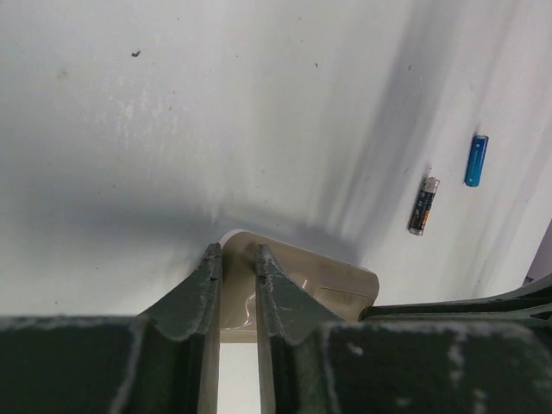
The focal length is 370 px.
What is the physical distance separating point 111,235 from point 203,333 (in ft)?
0.229

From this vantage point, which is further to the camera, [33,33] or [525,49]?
[525,49]

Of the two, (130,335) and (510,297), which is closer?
(130,335)

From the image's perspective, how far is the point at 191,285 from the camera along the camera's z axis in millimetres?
101

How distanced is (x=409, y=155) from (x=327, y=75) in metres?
0.103

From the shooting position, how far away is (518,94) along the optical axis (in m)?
0.346

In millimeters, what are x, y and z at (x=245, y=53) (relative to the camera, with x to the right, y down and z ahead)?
(-11, -56, 134)

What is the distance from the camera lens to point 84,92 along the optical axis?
101 mm

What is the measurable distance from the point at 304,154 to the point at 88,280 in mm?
106

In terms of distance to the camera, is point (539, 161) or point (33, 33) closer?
point (33, 33)

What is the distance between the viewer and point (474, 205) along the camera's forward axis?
0.370m

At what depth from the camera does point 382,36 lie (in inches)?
7.30

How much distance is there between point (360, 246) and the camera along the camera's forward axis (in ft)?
0.793

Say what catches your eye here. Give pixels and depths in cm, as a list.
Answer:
- dark battery (424, 206): 27.4 cm
- blue battery (476, 160): 31.4 cm

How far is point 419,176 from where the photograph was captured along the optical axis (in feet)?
0.876

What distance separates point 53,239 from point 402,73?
0.189 metres

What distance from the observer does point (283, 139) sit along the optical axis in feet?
0.530

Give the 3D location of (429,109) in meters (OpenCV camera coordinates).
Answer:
(0.096, -0.062, 0.243)
